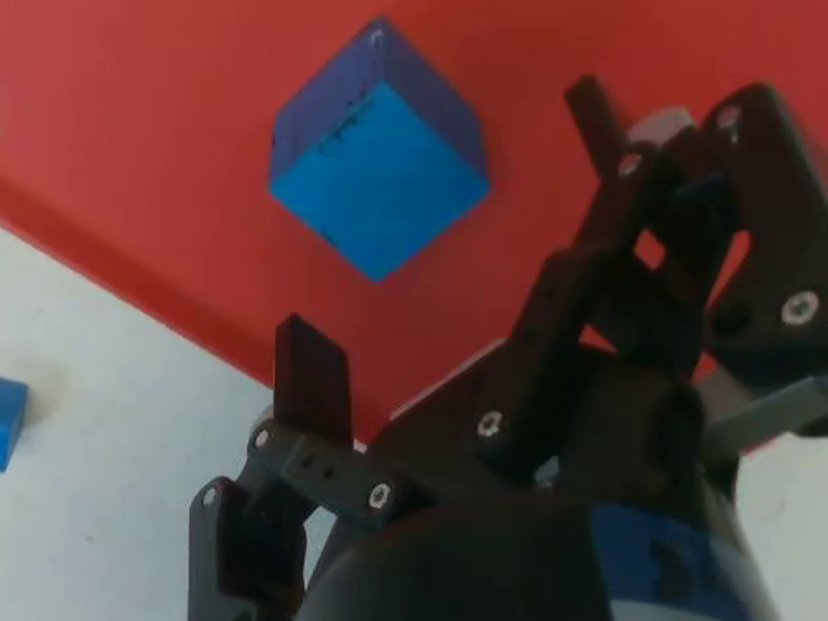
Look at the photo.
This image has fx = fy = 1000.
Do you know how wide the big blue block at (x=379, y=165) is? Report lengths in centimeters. Something like 6.6 centimetres.
